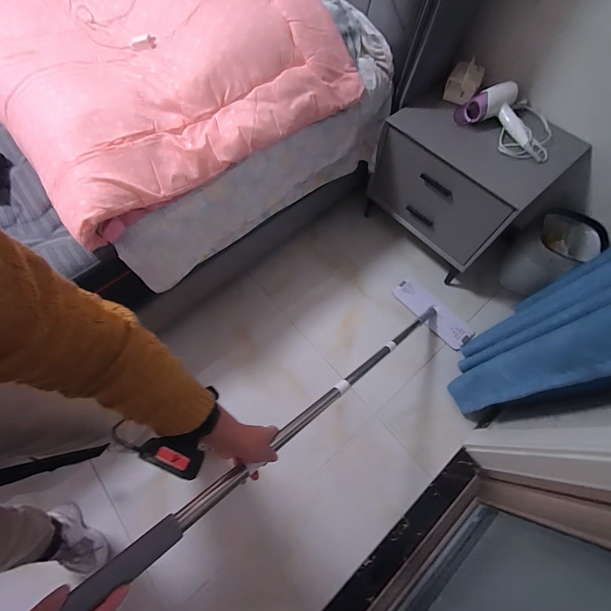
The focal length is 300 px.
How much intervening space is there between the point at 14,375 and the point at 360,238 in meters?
1.13

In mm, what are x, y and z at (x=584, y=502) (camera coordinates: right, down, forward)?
(535, 378, 572)

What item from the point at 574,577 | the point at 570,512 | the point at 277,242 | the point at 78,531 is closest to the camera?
the point at 570,512

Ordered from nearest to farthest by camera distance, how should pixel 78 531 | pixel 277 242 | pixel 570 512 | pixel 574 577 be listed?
pixel 570 512
pixel 574 577
pixel 78 531
pixel 277 242

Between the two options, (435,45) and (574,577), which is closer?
(574,577)

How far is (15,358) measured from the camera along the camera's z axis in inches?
7.74

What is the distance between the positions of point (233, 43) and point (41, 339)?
85.6 centimetres

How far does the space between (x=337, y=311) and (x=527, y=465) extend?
0.77 m

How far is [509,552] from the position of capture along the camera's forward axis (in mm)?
764

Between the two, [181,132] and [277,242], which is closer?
[181,132]

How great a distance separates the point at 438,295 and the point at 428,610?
0.95 m

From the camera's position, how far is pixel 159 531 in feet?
1.18

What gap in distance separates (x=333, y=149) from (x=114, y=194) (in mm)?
609

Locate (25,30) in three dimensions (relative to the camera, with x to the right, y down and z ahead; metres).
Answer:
(-0.827, -0.812, 0.881)

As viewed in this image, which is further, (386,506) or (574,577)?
(386,506)

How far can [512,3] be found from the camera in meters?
0.76

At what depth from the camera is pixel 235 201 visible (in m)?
0.82

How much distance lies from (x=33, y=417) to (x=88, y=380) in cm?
28.0

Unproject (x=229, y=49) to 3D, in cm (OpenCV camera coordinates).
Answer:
(-18.7, -63.4, 73.8)

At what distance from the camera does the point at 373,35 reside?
2.721 ft

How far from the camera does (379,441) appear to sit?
3.232 feet

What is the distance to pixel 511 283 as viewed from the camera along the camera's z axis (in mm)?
1116

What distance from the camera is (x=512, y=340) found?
0.78m
